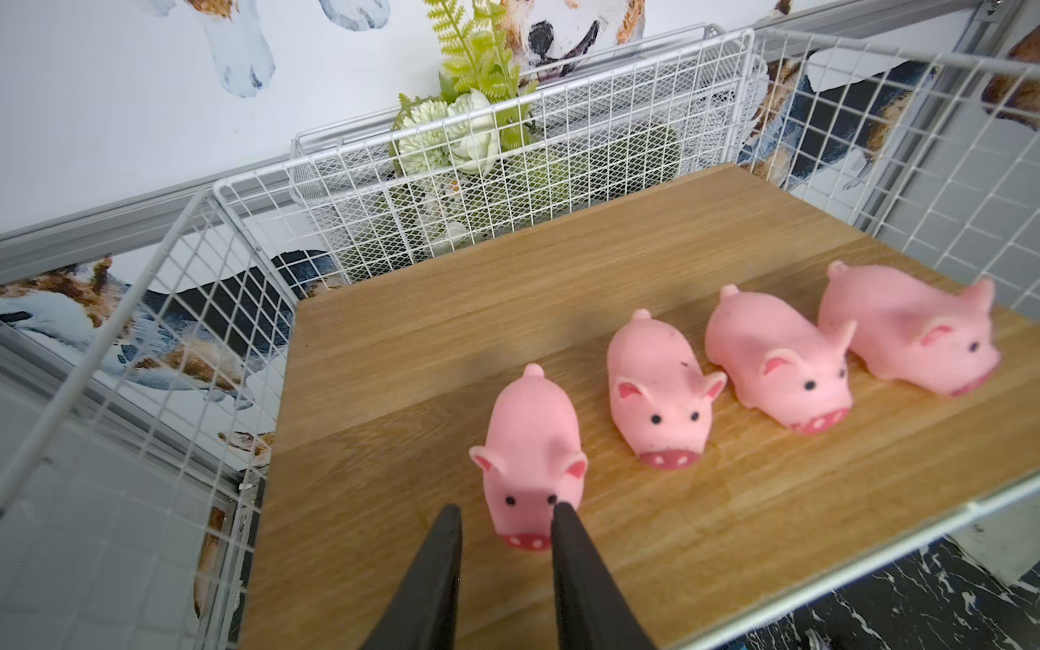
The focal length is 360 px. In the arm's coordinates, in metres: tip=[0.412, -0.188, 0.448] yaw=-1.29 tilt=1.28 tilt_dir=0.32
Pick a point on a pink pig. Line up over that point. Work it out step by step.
Pink pig: at (922, 339)
Going straight down, the gripper lands at: (509, 523)
Error right in the image ≈ 0.129 m
Error up in the image ≈ 0.042 m
Image right, in the arm's axes = (cos(yaw), sin(yaw)) = (cos(-1.29), sin(-1.29)) = (0.277, -0.961)
Image up, in the arm's axes = (-sin(yaw), cos(yaw)) = (0.961, 0.277)
Move = error right × image right + error up × image up = 0.129 × (0.277, -0.961) + 0.042 × (0.961, 0.277) = (0.076, -0.112) m
New position = tip + move = (0.412, -0.188) + (0.076, -0.112) = (0.488, -0.300) m
Distance to move = √(0.076² + (-0.112)²) = 0.135 m
Lined up before moving (within 0.02 m)? 0.135 ≥ 0.02, so no
